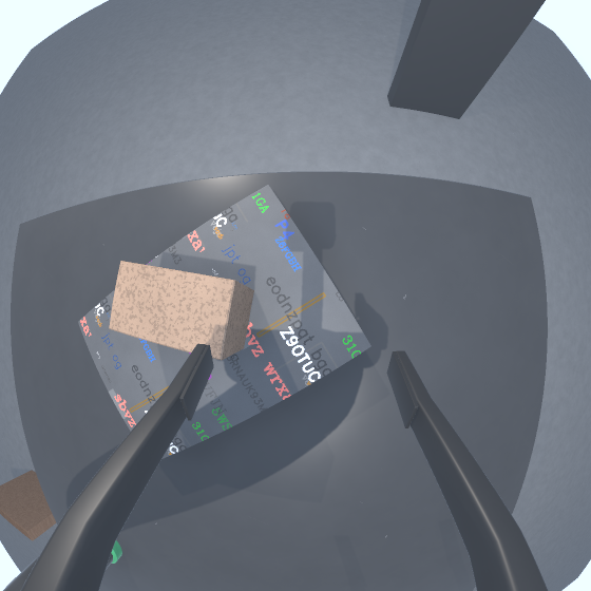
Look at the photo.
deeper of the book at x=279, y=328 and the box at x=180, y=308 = book
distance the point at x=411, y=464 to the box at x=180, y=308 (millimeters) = 253
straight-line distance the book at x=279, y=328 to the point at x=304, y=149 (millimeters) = 1175
